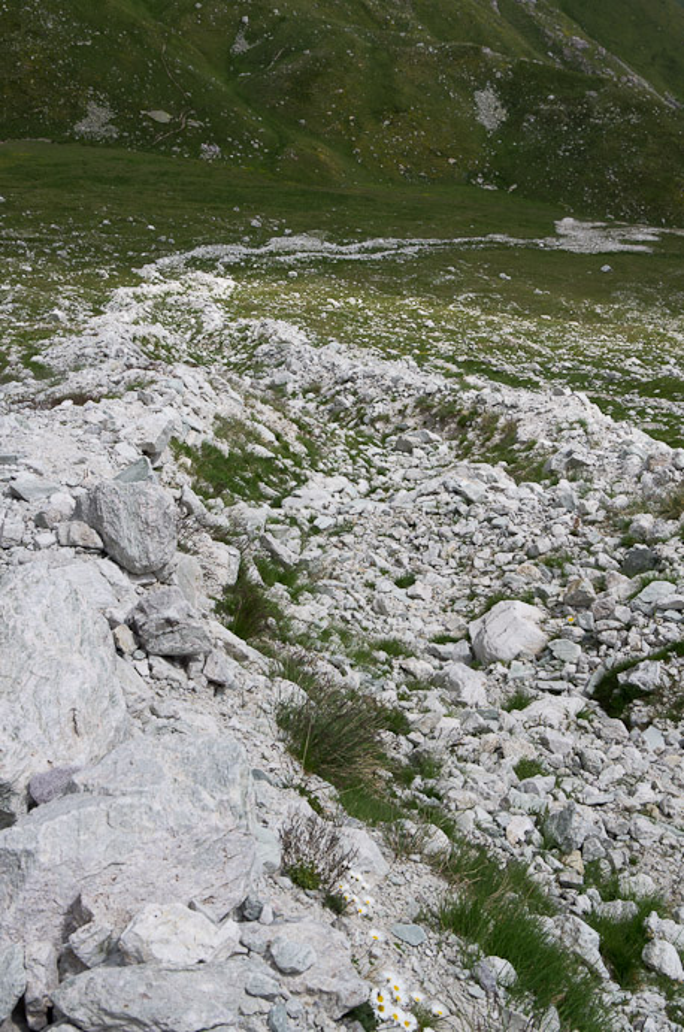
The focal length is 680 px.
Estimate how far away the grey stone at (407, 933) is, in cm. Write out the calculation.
Edges: (393, 925), (425, 941)
True size ≈ 24.5 cm
Size in pixels = sqrt((425 - 393)^2 + (941 - 925)^2) = 36 px
Depth = focal length * true size / size in pixels = 680 * 24.5 / 36 = 462.8 cm
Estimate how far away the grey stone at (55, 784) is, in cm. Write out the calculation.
Edges: (27, 791), (78, 772)
True size ≈ 37.8 cm
Size in pixels = sqrt((78 - 27)^2 + (791 - 772)^2) = 54 px
Depth = focal length * true size / size in pixels = 680 * 37.8 / 54 = 476.0 cm
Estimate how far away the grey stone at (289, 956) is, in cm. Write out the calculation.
Edges: (269, 955), (315, 955)
True size ≈ 26.9 cm
Size in pixels = 315 - 269 = 46 px
Depth = focal length * true size / size in pixels = 680 * 26.9 / 46 = 397.7 cm
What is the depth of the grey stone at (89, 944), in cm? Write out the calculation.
Edges: (73, 954), (113, 929)
True size ≈ 25.6 cm
Size in pixels = sqrt((113 - 73)^2 + (954 - 929)^2) = 47 px
Depth = focal length * true size / size in pixels = 680 * 25.6 / 47 = 370.4 cm
